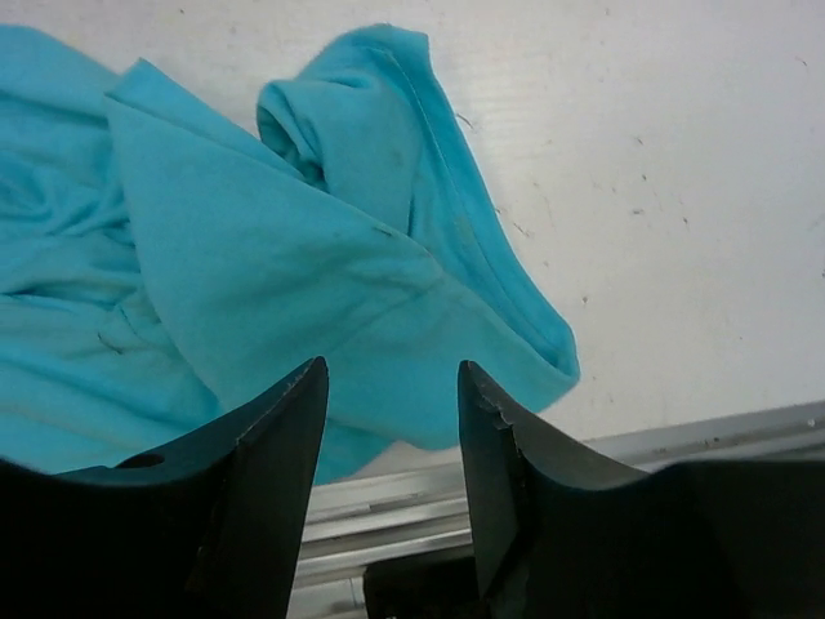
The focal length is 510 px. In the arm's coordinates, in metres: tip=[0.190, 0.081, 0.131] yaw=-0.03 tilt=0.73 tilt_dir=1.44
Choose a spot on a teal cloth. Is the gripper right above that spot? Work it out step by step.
Teal cloth: pixel (187, 257)
Where the gripper would land: (382, 321)
Error right in the image ≈ -0.078 m
Error up in the image ≈ 0.031 m
Image right, in the arm's axes = (cos(yaw), sin(yaw)) = (cos(-0.03), sin(-0.03)) = (1.000, -0.030)
Image up, in the arm's axes = (-sin(yaw), cos(yaw)) = (0.030, 1.000)
Move = error right * image right + error up * image up = -0.078 * (1.000, -0.030) + 0.031 * (0.030, 1.000) = (-0.077, 0.033) m
New position = tip + move = (0.190, 0.081) + (-0.077, 0.033) = (0.113, 0.114) m
Length of the move = sqrt((-0.077)^2 + 0.033^2) = 0.084 m
Lined up (within 0.02 m)? 0.084 >= 0.02, so no
